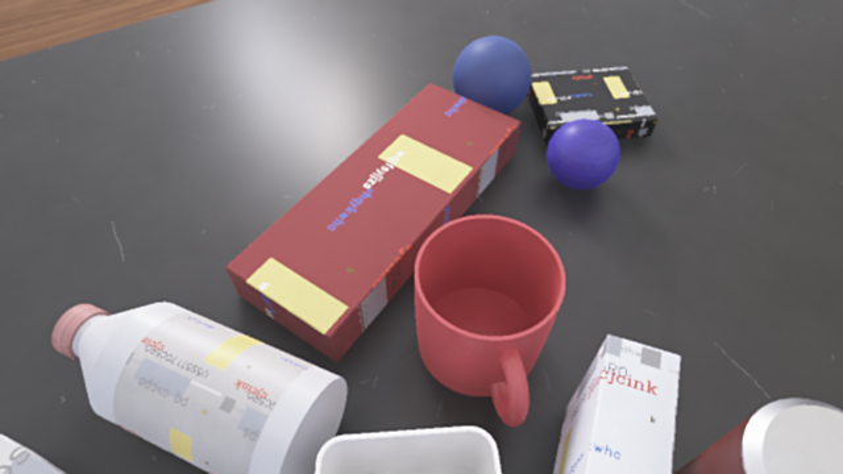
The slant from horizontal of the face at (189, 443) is 59 degrees.
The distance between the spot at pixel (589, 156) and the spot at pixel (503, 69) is 10.2 cm.
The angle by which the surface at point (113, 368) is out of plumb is 63 degrees.
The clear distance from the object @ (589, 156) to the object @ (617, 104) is 1.4 cm.
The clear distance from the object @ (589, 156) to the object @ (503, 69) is 4.8 cm.
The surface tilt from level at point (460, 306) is 0 degrees.
